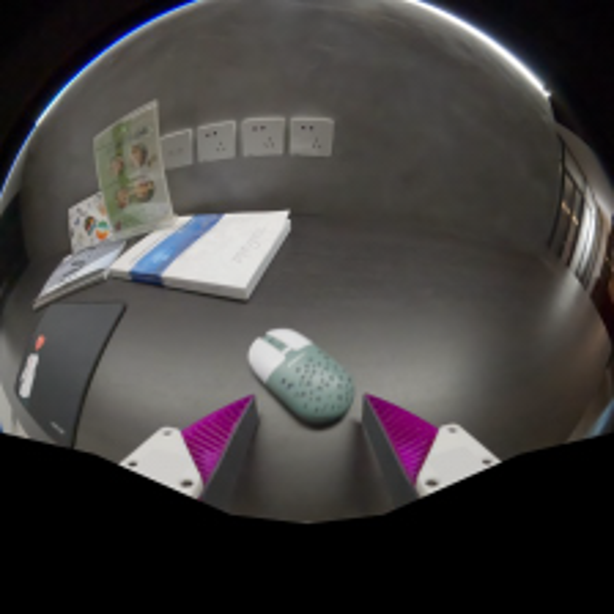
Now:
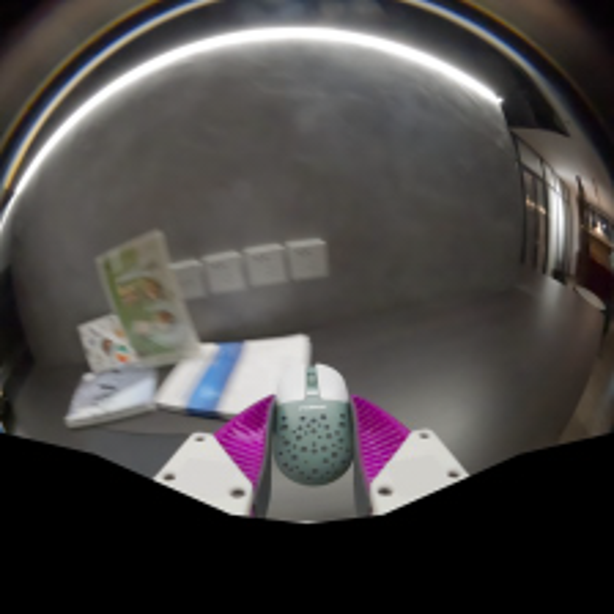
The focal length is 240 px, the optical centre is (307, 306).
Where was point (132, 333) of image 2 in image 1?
[112, 207]
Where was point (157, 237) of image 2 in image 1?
[154, 106]
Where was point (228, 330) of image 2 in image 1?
[211, 204]
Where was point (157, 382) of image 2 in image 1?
[120, 252]
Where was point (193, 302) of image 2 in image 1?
[177, 172]
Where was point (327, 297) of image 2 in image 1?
[327, 182]
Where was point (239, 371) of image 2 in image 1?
[203, 238]
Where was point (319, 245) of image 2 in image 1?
[325, 122]
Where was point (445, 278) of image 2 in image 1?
[468, 205]
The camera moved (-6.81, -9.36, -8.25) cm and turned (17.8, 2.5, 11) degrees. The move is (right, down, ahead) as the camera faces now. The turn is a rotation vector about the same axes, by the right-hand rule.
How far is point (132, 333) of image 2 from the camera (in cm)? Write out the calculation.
Match in image 1: (112, 207)
Lens distortion: too large to triangulate
Depth ≈ 48.6 cm
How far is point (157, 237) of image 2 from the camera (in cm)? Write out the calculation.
Match in image 1: (154, 106)
Lens distortion: too large to triangulate
Depth ≈ 41.4 cm
